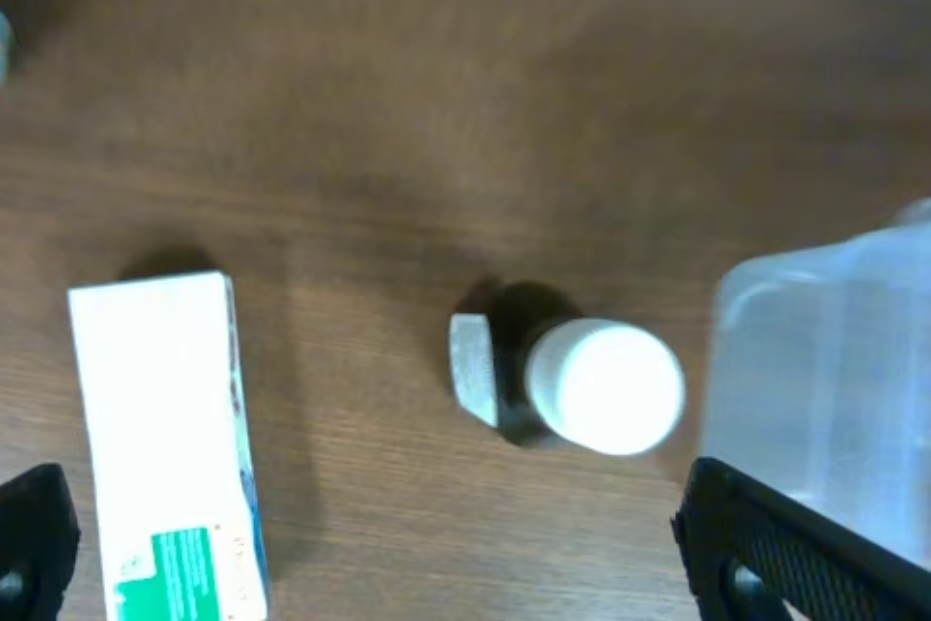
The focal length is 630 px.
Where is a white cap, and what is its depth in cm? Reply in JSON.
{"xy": [602, 372], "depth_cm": 14.1}
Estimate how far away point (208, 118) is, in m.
0.248
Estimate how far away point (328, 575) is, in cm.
24.0
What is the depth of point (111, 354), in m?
0.207
